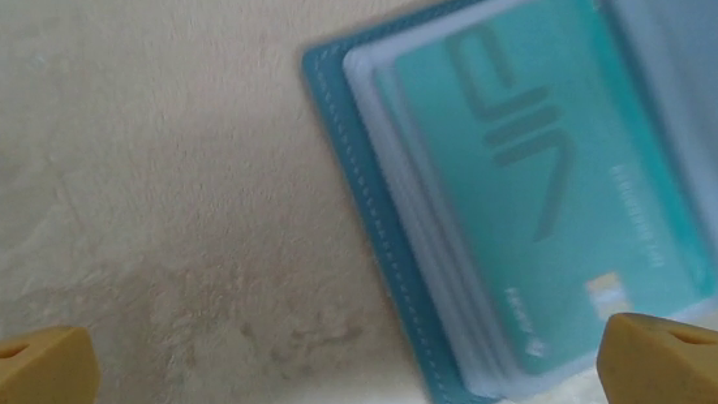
If this image were rotated 180 degrees, which side of the credit card @ (551, 175) would the gripper be on, right or left? right
Is the card holder @ (528, 193) farther from the right or left edge of the photo? left
Which way should the credit card @ (551, 175) slide to get closer to the centre of the photo, left or right? left
